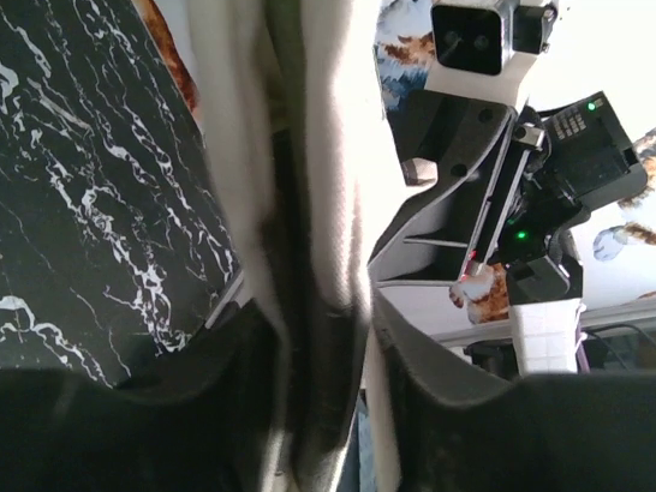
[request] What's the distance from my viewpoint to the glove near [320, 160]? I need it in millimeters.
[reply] I'd say 77 millimeters.
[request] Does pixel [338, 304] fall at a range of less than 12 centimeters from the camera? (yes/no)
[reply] Yes.
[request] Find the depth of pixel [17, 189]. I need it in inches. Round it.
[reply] 17 inches from the camera.
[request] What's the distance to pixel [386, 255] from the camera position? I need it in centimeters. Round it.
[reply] 23 centimeters or so.
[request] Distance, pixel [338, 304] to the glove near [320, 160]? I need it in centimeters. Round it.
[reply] I'd say 3 centimeters.
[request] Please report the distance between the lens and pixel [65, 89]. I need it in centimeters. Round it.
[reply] Pixel [65, 89] sits about 50 centimeters away.
